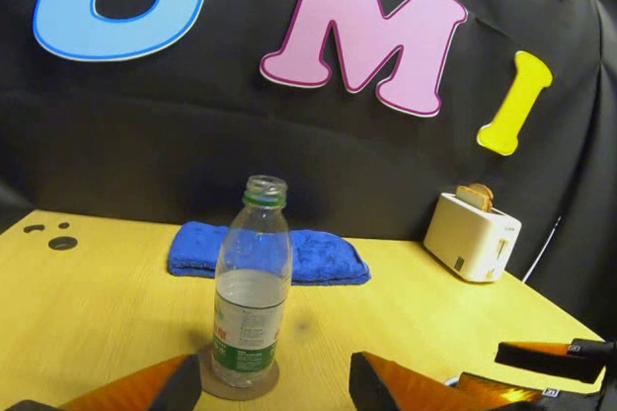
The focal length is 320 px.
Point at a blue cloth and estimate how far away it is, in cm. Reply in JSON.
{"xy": [329, 263], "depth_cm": 49.5}
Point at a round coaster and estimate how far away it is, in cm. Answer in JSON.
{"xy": [219, 389], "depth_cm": 25.0}
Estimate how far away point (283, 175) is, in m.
0.550
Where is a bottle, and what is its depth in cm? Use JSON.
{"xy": [254, 261], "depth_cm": 21.7}
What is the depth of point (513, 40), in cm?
44.6
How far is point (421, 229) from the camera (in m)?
0.708
